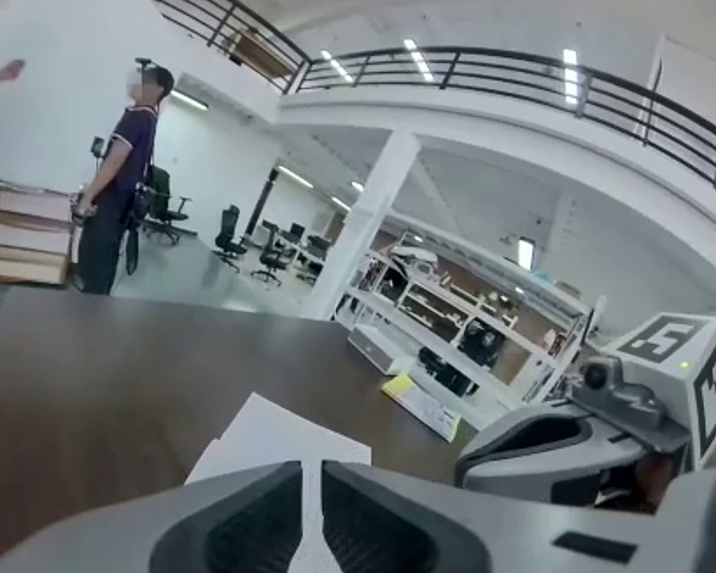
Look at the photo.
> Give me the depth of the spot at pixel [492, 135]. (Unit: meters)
2.171
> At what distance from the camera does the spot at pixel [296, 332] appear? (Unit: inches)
34.6
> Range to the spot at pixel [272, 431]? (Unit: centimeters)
38.6
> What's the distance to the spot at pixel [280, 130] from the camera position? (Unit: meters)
4.320
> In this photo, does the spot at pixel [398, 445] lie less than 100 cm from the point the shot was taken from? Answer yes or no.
Yes.
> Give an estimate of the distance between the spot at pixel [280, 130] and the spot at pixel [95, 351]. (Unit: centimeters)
499.6
